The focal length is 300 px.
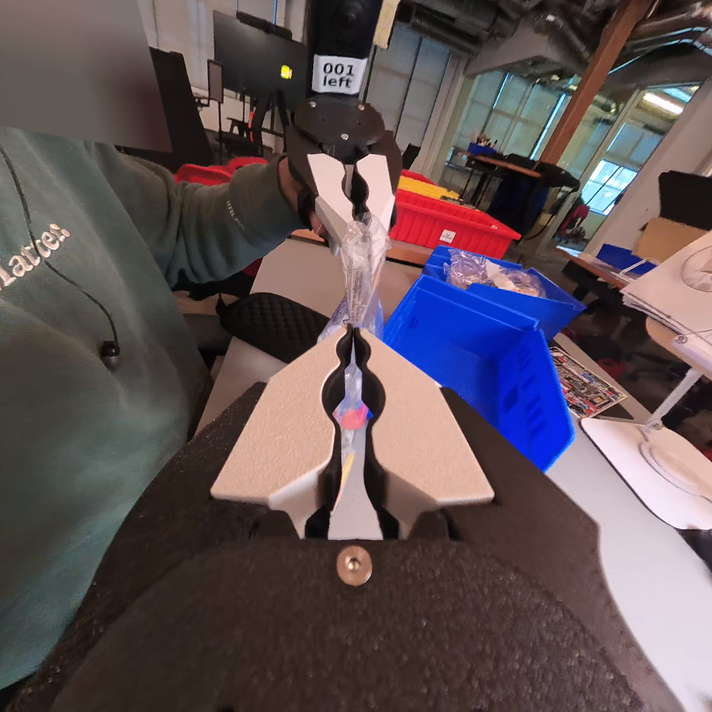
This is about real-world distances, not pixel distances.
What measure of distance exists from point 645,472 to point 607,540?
172 mm

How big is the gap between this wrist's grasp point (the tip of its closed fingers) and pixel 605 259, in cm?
273.0

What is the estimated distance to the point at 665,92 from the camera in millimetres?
4227

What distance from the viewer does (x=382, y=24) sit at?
2544 millimetres

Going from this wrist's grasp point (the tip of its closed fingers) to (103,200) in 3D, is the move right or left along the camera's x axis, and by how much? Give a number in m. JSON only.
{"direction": "left", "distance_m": 0.230}

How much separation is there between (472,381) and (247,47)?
664.2 cm

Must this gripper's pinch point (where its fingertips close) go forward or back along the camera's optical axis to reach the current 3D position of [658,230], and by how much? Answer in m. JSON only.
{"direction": "forward", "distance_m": 1.528}

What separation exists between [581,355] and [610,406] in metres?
0.179

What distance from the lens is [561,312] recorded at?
2.073 ft

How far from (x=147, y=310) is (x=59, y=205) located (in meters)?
0.106

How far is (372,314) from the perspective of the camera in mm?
157

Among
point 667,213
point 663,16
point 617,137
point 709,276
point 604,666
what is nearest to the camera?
point 604,666

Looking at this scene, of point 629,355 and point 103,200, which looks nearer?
point 103,200

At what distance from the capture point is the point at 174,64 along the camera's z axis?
3.117 ft

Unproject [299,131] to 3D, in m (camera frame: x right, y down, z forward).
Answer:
(-0.044, -0.174, 0.232)

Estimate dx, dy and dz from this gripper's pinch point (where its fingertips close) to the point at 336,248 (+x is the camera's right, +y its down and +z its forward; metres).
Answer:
(-0.015, -0.072, 0.086)

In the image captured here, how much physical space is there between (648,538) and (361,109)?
1.755 feet

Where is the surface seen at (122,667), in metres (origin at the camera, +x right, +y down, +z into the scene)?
(-0.031, 0.041, 0.039)

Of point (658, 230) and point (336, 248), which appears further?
point (658, 230)

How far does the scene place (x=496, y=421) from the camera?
1.407 feet

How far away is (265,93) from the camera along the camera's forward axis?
3.589 meters

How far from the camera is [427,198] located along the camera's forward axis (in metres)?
1.054

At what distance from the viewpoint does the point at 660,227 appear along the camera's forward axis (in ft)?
5.464

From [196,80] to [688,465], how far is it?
7.312 m

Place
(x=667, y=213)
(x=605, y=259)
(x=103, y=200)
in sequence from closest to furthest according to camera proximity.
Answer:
1. (x=103, y=200)
2. (x=667, y=213)
3. (x=605, y=259)

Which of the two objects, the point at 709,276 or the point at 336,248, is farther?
the point at 709,276

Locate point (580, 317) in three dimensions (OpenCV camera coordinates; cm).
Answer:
(213.8, -36.8, 284.0)
